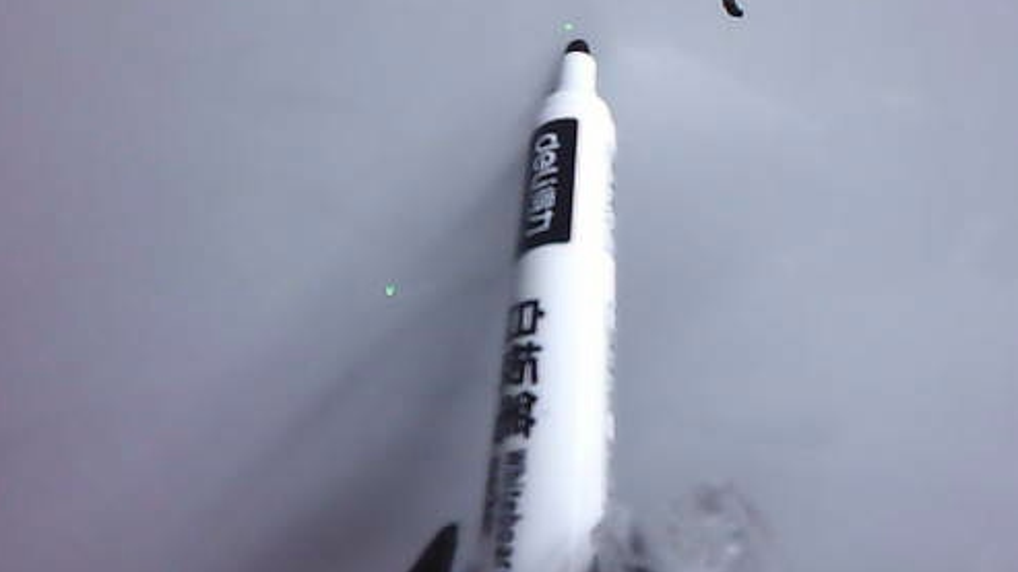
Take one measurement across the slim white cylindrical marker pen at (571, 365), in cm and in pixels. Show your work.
Real span ≈ 1.4 cm
Endpoints: (503, 357), (612, 371)
Apparent span = √((612 - 503)² + (371 - 357)²) = 110 px
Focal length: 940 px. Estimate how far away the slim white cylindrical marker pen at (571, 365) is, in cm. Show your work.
Distance = focal length · real span / apparent span = 940 · 1.4 / 110 = 12.0 cm
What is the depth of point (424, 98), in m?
0.19
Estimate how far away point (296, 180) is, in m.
0.20
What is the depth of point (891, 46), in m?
0.16
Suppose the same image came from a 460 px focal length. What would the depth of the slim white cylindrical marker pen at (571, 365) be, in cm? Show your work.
Distance = focal length · real span / apparent span = 460 · 1.4 / 110 = 5.9 cm
